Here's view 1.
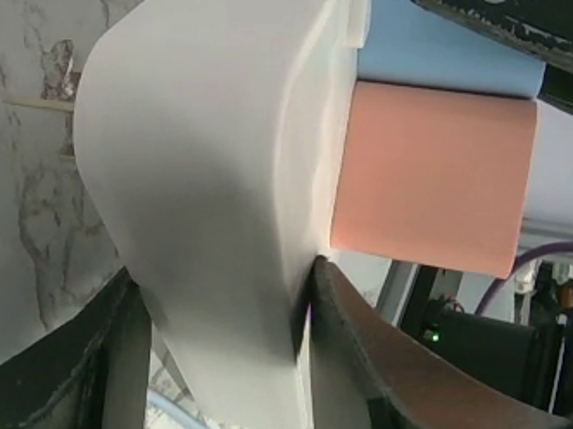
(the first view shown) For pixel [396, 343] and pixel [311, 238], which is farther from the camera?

pixel [311, 238]

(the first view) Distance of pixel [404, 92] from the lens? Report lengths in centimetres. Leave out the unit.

15.9

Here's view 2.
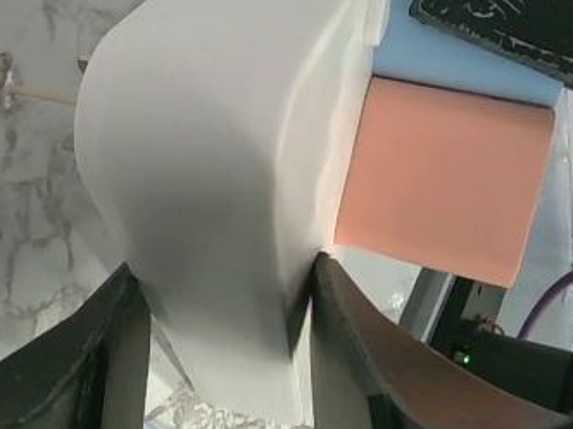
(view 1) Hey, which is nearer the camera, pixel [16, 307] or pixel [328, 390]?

pixel [328, 390]

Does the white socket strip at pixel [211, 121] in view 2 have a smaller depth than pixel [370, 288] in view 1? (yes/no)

Yes.

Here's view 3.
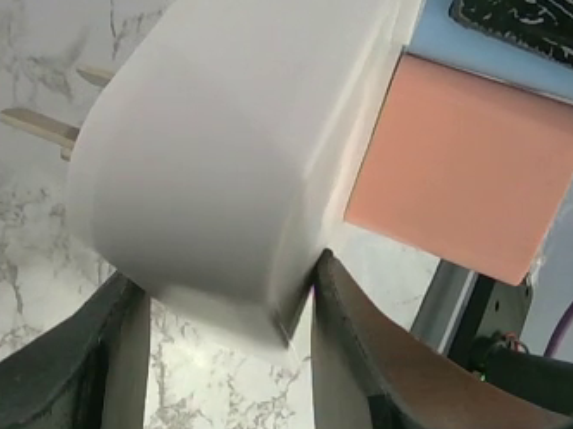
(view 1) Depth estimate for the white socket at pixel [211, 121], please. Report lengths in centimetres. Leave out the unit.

9.3

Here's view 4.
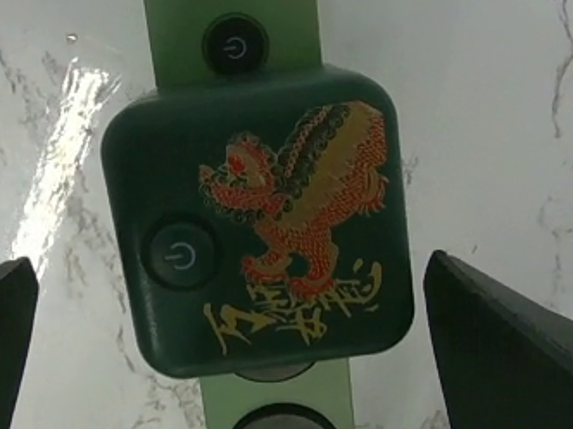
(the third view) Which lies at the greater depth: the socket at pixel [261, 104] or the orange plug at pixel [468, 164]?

orange plug

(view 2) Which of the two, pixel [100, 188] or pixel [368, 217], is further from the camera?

pixel [368, 217]

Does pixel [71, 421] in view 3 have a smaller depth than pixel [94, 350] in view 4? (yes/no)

Yes.

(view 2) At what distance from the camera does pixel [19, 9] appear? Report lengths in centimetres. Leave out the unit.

12.9

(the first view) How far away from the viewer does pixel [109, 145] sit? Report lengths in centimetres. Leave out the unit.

9.5

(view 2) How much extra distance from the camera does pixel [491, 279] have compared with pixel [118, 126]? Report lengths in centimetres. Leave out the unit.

6.5

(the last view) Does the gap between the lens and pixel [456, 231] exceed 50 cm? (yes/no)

No.

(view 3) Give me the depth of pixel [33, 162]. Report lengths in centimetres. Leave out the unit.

15.2

